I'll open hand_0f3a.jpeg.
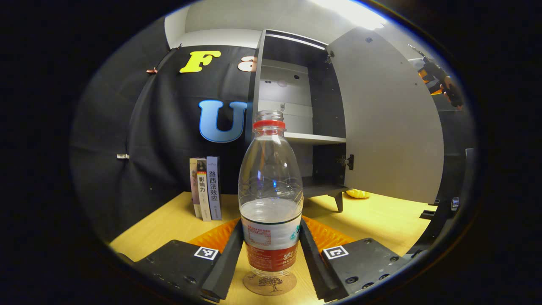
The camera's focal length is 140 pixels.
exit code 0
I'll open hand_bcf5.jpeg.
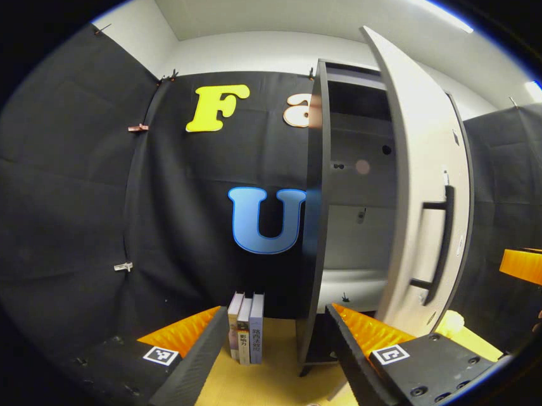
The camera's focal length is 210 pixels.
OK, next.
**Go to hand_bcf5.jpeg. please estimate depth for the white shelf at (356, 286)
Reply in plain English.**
Relative to the camera, the white shelf at (356, 286) sits at a depth of 0.468m.

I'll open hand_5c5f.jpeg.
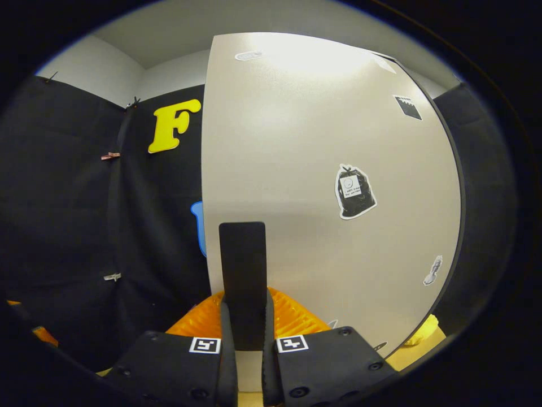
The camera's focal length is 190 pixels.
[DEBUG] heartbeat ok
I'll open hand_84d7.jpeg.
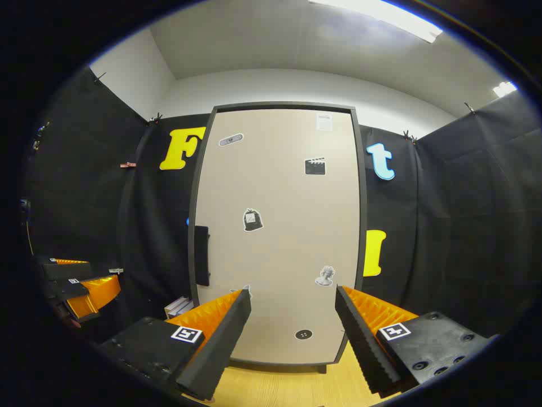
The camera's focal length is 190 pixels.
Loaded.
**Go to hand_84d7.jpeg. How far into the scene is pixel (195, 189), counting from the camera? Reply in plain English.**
The distance between the lens and pixel (195, 189) is 0.392m.

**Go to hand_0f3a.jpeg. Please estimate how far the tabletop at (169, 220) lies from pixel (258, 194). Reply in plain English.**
Going straight from the tabletop at (169, 220) to pixel (258, 194) covers 0.490m.

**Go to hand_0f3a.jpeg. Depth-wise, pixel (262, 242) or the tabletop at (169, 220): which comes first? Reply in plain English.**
Measured from the camera, the closer of pixel (262, 242) and the tabletop at (169, 220) is pixel (262, 242).

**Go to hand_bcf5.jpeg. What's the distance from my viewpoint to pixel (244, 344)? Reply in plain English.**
From the lens, pixel (244, 344) is about 0.436m away.

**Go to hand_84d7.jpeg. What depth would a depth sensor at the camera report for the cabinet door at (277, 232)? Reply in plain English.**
The cabinet door at (277, 232) lies at roughly 0.361m from the camera.

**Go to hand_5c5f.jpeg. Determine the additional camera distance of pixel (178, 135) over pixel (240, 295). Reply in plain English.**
Pixel (178, 135) is more remote from the camera than pixel (240, 295) by 0.670m.

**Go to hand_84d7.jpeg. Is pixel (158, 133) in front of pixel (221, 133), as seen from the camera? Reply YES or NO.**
NO

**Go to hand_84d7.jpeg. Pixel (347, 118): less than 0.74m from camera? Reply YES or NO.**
YES

